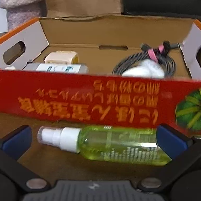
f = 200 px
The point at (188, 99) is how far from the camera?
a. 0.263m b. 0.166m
b
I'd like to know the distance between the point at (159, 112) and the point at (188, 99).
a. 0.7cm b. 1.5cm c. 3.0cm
c
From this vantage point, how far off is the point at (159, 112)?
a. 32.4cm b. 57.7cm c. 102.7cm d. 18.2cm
d
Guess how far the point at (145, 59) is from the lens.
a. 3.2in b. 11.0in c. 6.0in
b
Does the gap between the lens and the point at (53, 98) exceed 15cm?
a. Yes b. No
a
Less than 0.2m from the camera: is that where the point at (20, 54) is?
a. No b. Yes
a
